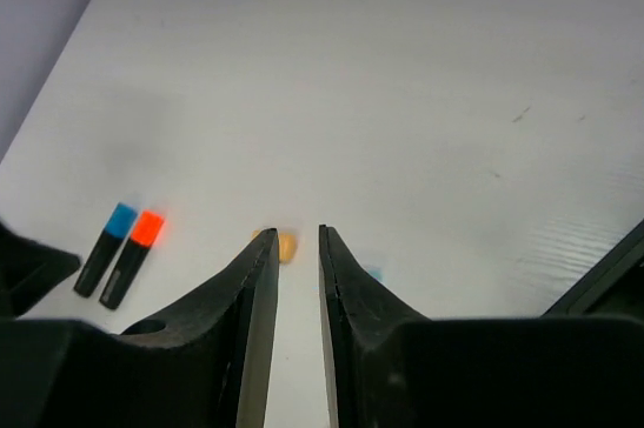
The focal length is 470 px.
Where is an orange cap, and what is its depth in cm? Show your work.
Location: (145, 232)
Endpoints: (140, 243), (155, 213)
Size in the image = √((155 - 140)² + (243 - 213)²) = 34 px
Real size ≈ 3.4 cm
Distance from the camera = focal length · real size / size in the image = 470 · 3.4 / 34 = 47.0 cm
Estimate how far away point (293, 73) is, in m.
0.491
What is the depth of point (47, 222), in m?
0.567
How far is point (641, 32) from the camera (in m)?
0.361
